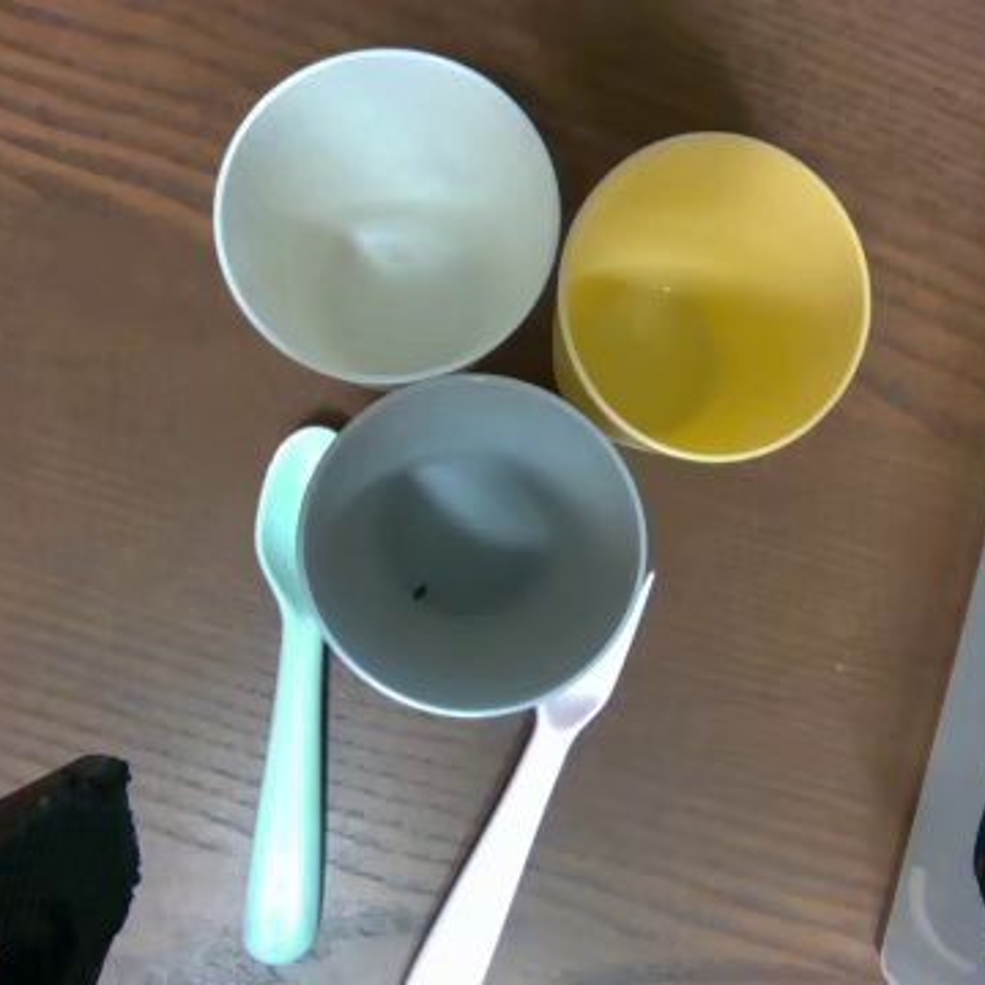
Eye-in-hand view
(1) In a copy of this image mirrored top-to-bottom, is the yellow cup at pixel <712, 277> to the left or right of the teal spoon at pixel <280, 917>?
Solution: right
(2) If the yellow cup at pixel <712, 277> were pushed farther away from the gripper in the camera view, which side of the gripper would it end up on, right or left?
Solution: right
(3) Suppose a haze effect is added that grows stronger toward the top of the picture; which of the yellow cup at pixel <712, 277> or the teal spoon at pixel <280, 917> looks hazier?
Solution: the yellow cup
